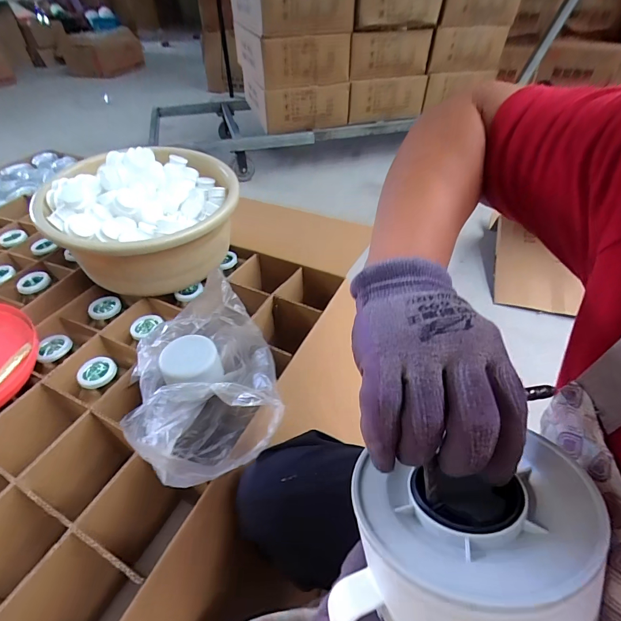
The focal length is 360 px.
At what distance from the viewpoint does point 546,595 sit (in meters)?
0.15

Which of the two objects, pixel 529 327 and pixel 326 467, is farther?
pixel 529 327

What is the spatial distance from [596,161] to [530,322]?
1176 millimetres

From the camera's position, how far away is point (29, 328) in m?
0.64

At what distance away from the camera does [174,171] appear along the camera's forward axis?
2.638 ft

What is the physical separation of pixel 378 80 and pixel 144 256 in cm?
196.9

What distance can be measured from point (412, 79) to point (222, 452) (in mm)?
2197

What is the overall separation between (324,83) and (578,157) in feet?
7.22

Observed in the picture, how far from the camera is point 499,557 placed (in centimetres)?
17.3

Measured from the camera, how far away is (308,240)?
3.236 ft

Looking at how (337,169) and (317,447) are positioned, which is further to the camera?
(337,169)

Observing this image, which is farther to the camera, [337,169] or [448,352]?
[337,169]

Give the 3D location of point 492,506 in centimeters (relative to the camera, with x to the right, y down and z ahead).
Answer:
(9.8, 10.6, 19.4)

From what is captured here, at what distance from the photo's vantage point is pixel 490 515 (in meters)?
0.19

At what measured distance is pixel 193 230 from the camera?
0.63 metres

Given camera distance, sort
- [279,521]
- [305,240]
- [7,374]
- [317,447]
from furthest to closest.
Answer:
[305,240]
[7,374]
[317,447]
[279,521]

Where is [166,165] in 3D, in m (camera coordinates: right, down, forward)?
(-0.321, -0.324, 0.804)

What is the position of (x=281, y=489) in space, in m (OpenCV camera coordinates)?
(-0.032, 0.198, 0.398)

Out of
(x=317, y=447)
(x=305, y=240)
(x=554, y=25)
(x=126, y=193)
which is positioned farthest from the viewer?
(x=554, y=25)

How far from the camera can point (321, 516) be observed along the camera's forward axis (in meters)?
0.40

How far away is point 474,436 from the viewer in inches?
6.61

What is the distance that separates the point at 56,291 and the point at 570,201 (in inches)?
33.93

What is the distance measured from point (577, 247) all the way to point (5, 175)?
2277mm
